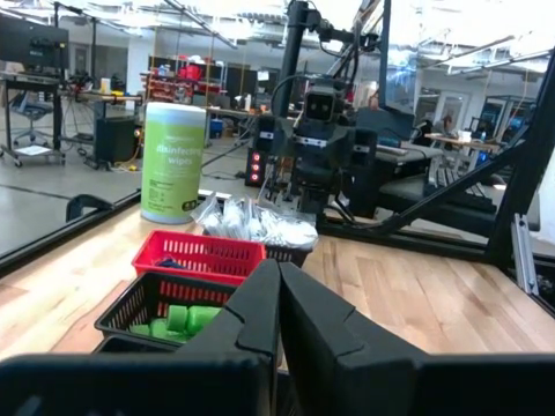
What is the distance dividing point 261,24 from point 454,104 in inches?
87.40

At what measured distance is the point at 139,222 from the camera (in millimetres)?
629

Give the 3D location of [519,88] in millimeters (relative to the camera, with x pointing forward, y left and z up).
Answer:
(3882, -2362, 1174)

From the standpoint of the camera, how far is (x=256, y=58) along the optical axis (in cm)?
423.0

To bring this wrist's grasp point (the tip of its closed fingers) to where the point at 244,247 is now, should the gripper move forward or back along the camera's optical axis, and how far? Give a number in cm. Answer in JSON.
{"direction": "forward", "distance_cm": 39.4}

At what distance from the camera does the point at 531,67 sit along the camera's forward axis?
3806mm

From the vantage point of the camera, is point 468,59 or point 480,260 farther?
point 468,59

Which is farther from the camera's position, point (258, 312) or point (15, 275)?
point (15, 275)

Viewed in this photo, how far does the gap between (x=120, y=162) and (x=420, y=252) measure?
356.1 cm

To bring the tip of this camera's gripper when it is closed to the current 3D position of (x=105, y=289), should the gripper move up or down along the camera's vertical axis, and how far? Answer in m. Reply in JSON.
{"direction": "down", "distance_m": 0.080}

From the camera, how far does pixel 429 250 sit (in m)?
0.78

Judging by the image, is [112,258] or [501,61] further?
[501,61]

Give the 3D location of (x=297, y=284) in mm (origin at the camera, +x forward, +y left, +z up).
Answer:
(89, -5, -18)

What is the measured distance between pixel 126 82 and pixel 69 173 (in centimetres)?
153.3

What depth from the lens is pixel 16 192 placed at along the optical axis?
2.64 meters

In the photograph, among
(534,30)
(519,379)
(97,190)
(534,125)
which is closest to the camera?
(519,379)

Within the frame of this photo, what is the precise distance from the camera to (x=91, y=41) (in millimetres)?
3950

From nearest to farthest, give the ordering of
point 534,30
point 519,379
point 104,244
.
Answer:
point 519,379 → point 104,244 → point 534,30

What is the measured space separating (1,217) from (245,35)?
3.07 meters

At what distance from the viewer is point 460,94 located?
405.4 centimetres

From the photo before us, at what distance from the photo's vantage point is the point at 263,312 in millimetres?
73

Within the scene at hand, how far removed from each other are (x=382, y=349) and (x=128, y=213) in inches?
25.95

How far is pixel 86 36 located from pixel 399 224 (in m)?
4.40

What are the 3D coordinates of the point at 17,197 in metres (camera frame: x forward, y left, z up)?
(2.580, 1.914, 0.082)

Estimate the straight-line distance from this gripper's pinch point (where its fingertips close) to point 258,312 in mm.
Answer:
38

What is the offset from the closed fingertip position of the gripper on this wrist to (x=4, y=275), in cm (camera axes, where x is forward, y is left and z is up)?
(32.4, 34.1, -6.4)

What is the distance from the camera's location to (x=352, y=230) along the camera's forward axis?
2.592 feet
